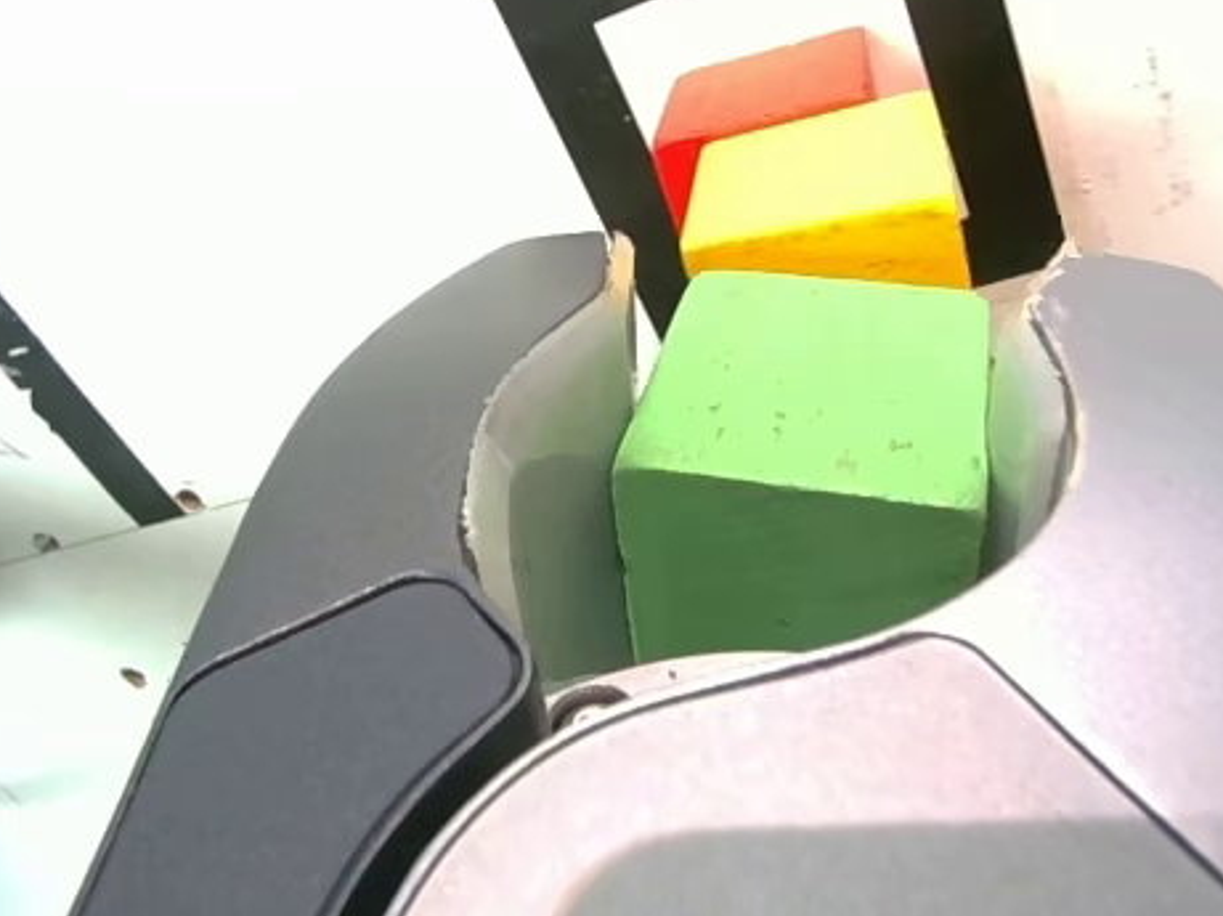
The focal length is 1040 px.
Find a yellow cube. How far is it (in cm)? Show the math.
Pixel: (839, 195)
Edge pixels: (693, 189), (953, 189)
Span in the image = 953 - 693 = 260 px
Actual span ≈ 4.1 cm
Depth = focal length · actual span / span in the image = 1040 · 4.1 / 260 = 16.4 cm
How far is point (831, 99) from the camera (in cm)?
18.2
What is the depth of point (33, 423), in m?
0.314
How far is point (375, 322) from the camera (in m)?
0.274
